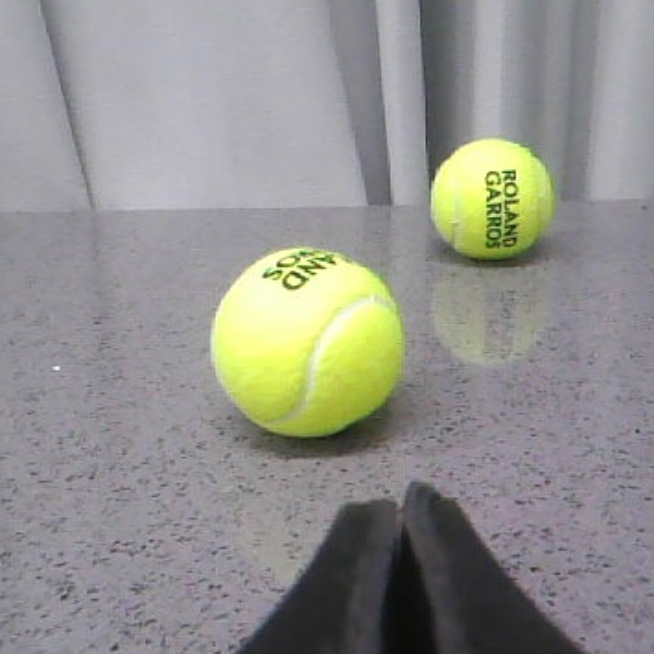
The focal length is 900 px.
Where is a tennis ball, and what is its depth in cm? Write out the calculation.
Location: (308, 334)
Endpoints: (210, 341), (402, 341)
Size in pixels = 402 - 210 = 192 px
True size ≈ 6.7 cm
Depth = focal length · true size / size in pixels = 900 · 6.7 / 192 = 31.4 cm
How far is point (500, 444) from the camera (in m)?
0.323
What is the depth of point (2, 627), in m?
0.242
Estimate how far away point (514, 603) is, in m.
0.089
